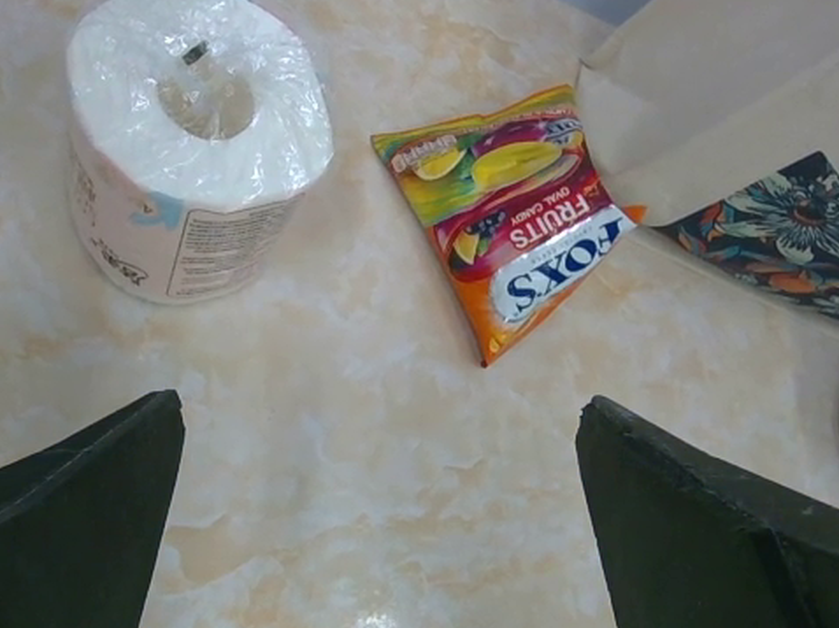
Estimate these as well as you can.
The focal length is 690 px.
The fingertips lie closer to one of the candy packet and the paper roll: the paper roll.
